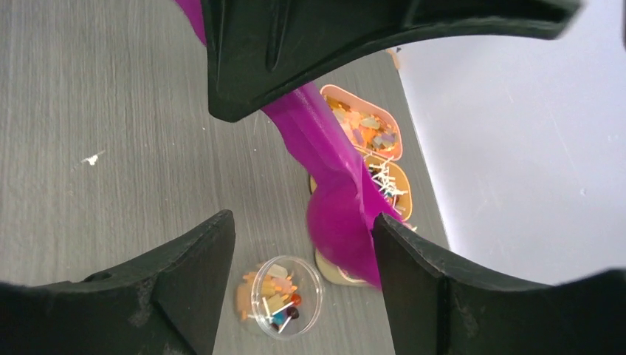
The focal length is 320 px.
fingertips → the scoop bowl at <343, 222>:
2.2 cm.
